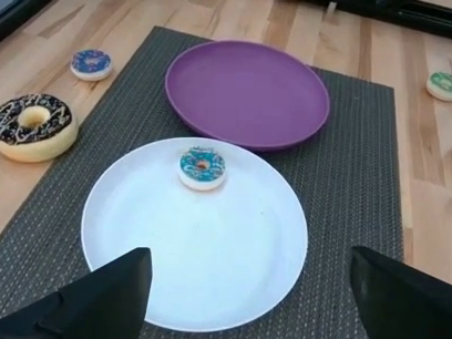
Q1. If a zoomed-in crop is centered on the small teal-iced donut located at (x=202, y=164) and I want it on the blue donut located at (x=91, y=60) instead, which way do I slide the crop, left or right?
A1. left

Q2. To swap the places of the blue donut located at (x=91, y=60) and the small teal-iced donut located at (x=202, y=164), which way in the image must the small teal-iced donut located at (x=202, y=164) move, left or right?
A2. left

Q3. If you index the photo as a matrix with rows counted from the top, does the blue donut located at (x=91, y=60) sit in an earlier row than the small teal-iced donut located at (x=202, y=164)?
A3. yes

